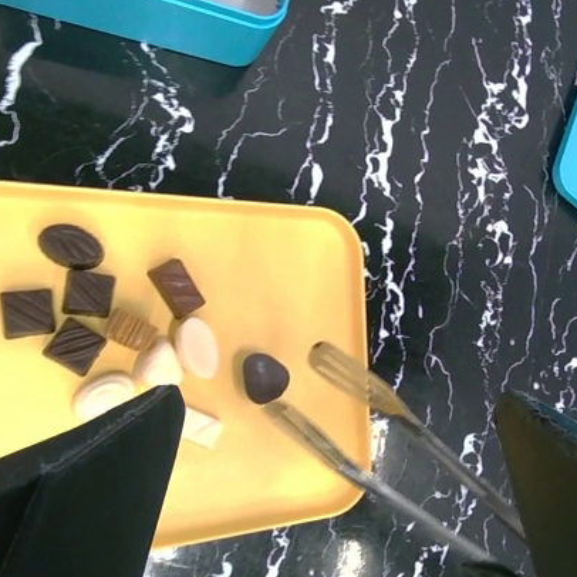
(1) Is the tray at 276,269 to the right of the ridged brown chocolate at 64,243 or to the left of it, in the image?
Options: left | right
Solution: right
(2) Is the ridged brown chocolate at 64,243 less than 1 cm wide from edge to edge?
Options: Yes | No
Solution: No
